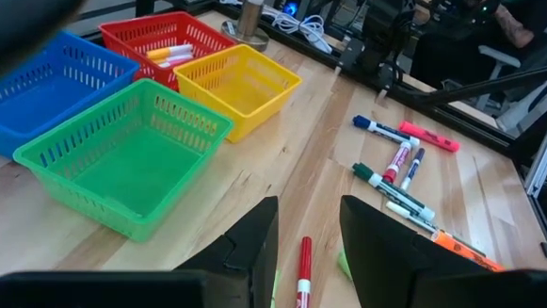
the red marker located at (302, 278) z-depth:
276 mm
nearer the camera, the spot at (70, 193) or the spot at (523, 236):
The spot at (70, 193)
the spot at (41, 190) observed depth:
272 mm
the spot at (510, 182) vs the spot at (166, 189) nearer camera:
The spot at (166, 189)
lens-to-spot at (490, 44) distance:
1891 mm
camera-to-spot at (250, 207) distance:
328 mm
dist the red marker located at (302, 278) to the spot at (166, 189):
158 mm
